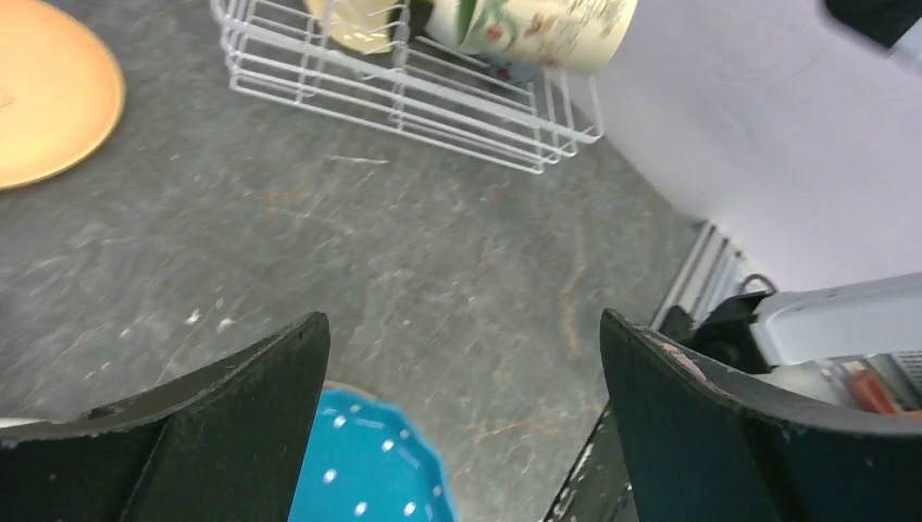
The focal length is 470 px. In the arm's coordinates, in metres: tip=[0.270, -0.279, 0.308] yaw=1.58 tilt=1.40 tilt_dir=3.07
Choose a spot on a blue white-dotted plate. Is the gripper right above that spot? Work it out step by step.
Blue white-dotted plate: pixel (373, 470)
Where the gripper would land: (313, 443)
Error right in the image ≈ 0.044 m
Error up in the image ≈ -0.021 m
Image right, in the arm's axes = (cos(yaw), sin(yaw)) = (cos(1.58), sin(1.58)) = (-0.009, 1.000)
Image up, in the arm's axes = (-sin(yaw), cos(yaw)) = (-1.000, -0.009)
Move = error right × image right + error up × image up = 0.044 × (-0.009, 1.000) + (-0.021) × (-1.000, -0.009) = (0.021, 0.044) m
New position = tip + move = (0.270, -0.279) + (0.021, 0.044) = (0.291, -0.235) m
Distance to move = √(0.021² + 0.044²) = 0.049 m
Lined up (within 0.02 m)? 0.049 ≥ 0.02, so no
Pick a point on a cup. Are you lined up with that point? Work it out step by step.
Cup: pixel (555, 33)
Where the gripper would land: (313, 443)
Error right in the image ≈ 0.093 m
Error up in the image ≈ 0.251 m
Image right, in the arm's axes = (cos(yaw), sin(yaw)) = (cos(1.58), sin(1.58)) = (-0.009, 1.000)
Image up, in the arm's axes = (-sin(yaw), cos(yaw)) = (-1.000, -0.009)
Move = error right × image right + error up × image up = 0.093 × (-0.009, 1.000) + 0.251 × (-1.000, -0.009) = (-0.252, 0.091) m
New position = tip + move = (0.270, -0.279) + (-0.252, 0.091) = (0.018, -0.188) m
Distance to move = √((-0.252)² + 0.091²) = 0.268 m
Lined up (within 0.02 m)? 0.268 ≥ 0.02, so no
